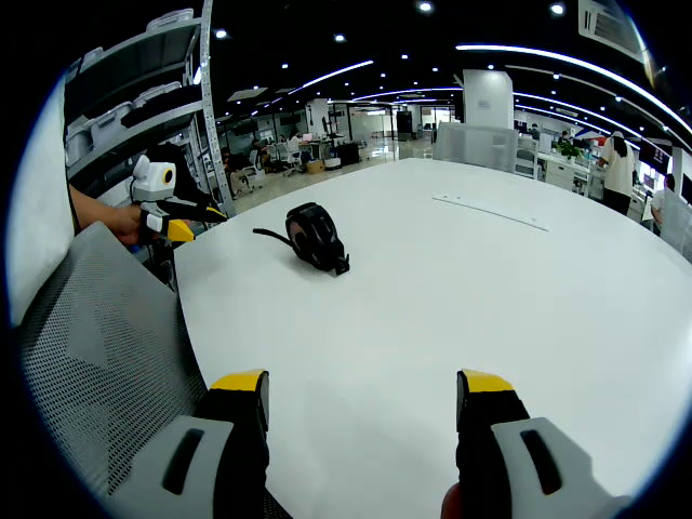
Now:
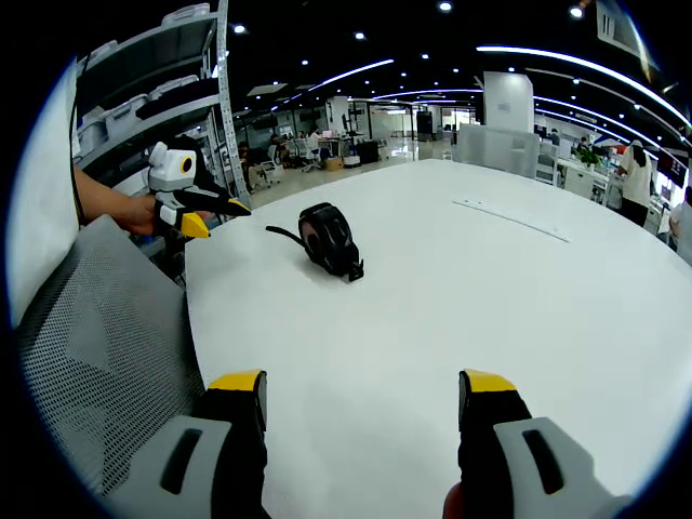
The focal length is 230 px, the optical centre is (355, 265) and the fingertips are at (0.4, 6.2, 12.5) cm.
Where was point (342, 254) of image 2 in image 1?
[328, 249]
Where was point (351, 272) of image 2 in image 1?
[338, 267]
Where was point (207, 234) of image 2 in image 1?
[193, 238]
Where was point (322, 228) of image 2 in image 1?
[309, 226]
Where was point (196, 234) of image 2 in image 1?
[183, 238]
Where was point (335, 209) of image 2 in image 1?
[320, 207]
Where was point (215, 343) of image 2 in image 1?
[210, 341]
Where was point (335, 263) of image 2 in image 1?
[322, 258]
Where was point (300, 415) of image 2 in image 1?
[299, 415]
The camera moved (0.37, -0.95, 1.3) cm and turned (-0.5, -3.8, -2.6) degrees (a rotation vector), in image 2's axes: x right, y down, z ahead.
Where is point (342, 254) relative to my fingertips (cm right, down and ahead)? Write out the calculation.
Same point in image 1: (328, 249)
Lens distortion: small
With the camera's turn undone = (328, 249) rotated by (0.5, 3.8, 2.6) degrees = (344, 246)
Parallax in y = 246 - 254 = -8 px, too small to triangulate
Depth by eye ≈ 29.0 cm
Right of the camera = (x - centre x) · depth / focal length = (342 - 355) · 29.0 / 230 = -1.6 cm
Down from the camera = (y - centre y) · depth / focal length = (254 - 265) · 29.0 / 230 = -1.4 cm
Offset = (right, down, depth) - fingertips = (-1.6, -1.4, 29.0) - (0.4, 6.2, 12.5) = (-2.0, -7.6, 16.5) cm
Between the fingers? no
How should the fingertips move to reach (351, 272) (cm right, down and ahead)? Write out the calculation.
Same point in image 1: (338, 267)
Lens distortion: small
With the camera's turn undone = (338, 267) rotated by (0.5, 3.8, 2.6) degrees = (353, 265)
Parallax in y = 265 - 272 = -7 px, too small to triangulate
Depth by eye ≈ 29.0 cm
Right of the camera = (x - centre x) · depth / focal length = (351 - 355) · 29.0 / 230 = -0.5 cm
Down from the camera = (y - centre y) · depth / focal length = (272 - 265) · 29.0 / 230 = 0.9 cm
Offset = (right, down, depth) - fingertips = (-0.5, 0.9, 29.0) - (0.4, 6.2, 12.5) = (-0.9, -5.3, 16.5) cm
Between the fingers? no
